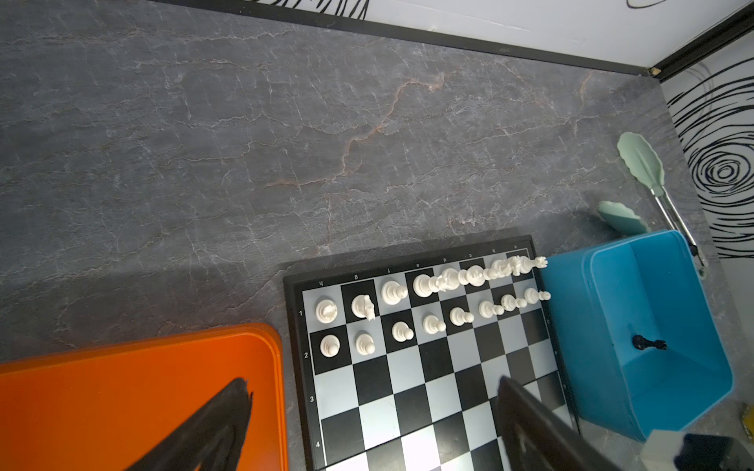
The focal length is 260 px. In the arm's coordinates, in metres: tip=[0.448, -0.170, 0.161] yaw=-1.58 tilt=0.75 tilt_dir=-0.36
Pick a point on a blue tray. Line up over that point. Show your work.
Blue tray: pixel (604, 326)
Where the gripper would land: (323, 344)
Gap right in the image ≈ 0.273 m
Gap up in the image ≈ 0.008 m
Image right, in the arm's axes = (cos(yaw), sin(yaw)) = (cos(-1.58), sin(-1.58)) = (-0.009, -1.000)
Image up, in the arm's axes = (-sin(yaw), cos(yaw)) = (1.000, -0.009)
Move = gap right × image right + gap up × image up = 0.273 × (-0.009, -1.000) + 0.008 × (1.000, -0.009) = (0.006, -0.273) m
Target = tip + move = (0.448, -0.170) + (0.006, -0.273) = (0.454, -0.443) m
Distance to move = √(0.006² + (-0.273)²) = 0.273 m
Lined up before moving (within 0.02 m)? 0.273 ≥ 0.02, so no
